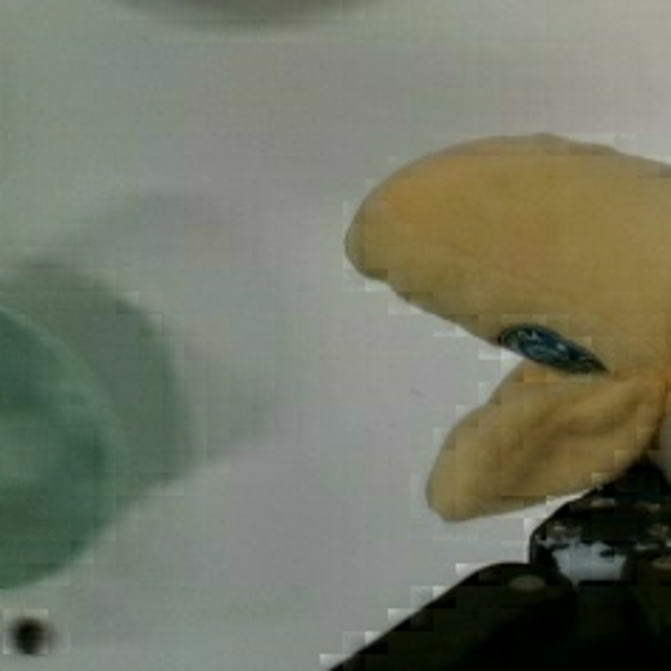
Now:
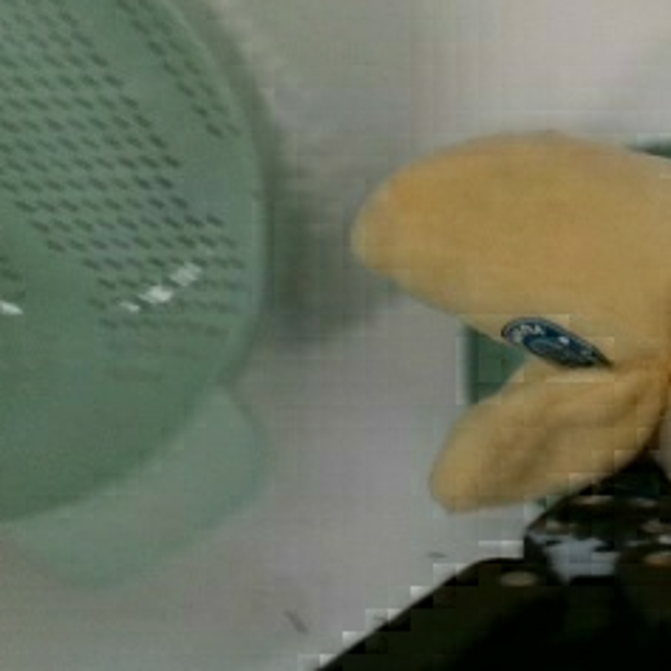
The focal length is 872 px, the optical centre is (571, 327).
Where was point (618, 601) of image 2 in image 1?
on the gripper
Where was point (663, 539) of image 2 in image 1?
on the gripper
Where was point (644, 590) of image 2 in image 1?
on the gripper
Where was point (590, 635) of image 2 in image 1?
on the gripper
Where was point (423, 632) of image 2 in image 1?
on the gripper
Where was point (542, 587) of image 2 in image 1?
on the gripper
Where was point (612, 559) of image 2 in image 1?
on the gripper
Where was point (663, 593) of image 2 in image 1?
on the gripper
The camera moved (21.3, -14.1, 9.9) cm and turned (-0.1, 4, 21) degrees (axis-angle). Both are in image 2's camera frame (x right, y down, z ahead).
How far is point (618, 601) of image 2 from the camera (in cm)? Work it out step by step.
Same point in image 1: it moves with the camera, so can't triangulate
Depth by eye ≈ 10.6 cm
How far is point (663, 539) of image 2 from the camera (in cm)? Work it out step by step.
Same point in image 1: it moves with the camera, so can't triangulate
Depth by eye ≈ 12.2 cm
